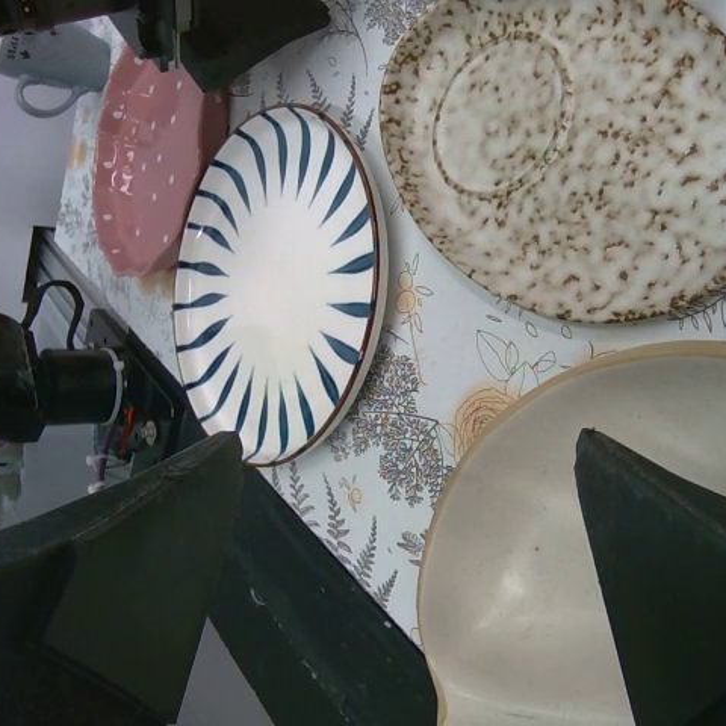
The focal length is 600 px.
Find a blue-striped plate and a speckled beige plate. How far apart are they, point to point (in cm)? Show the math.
Blue-striped plate: pixel (280, 291), depth ≈ 34.0 cm
Speckled beige plate: pixel (583, 147), depth ≈ 21.5 cm
Difference in the image plane ≈ 14.2 cm
Depth difference = 34.0 − 21.5 = 12.5 cm
Straight-line distance = √(difference in the image plane² + depth difference²) = √(14.2² + 12.5²) = 18.9 cm
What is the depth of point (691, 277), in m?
0.185
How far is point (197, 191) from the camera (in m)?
0.385
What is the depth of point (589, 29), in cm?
21.4
